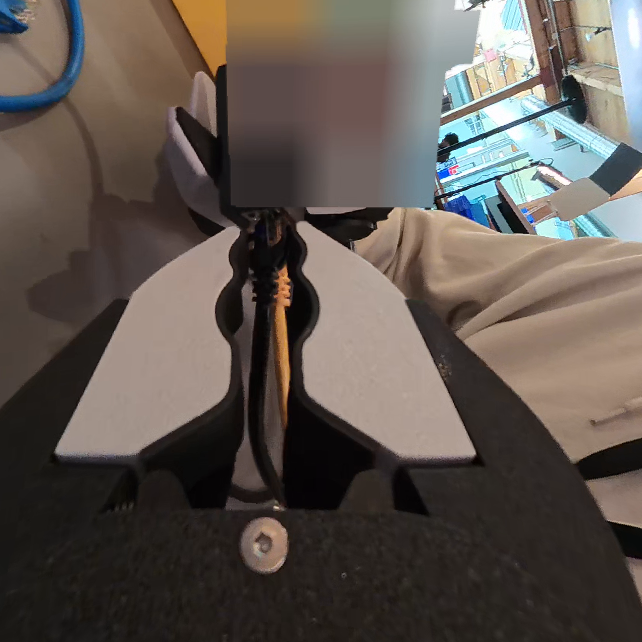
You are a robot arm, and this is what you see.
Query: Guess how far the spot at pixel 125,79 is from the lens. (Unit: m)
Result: Estimated at 0.21 m.
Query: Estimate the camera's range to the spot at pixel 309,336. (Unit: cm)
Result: 9 cm.
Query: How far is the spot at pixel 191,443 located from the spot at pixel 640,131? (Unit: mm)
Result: Roughly 4961 mm in a straight line.
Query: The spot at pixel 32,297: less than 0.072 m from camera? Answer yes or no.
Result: No
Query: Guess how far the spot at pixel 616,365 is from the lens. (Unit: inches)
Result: 13 in, roughly.
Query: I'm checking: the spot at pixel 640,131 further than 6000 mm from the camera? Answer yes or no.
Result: No
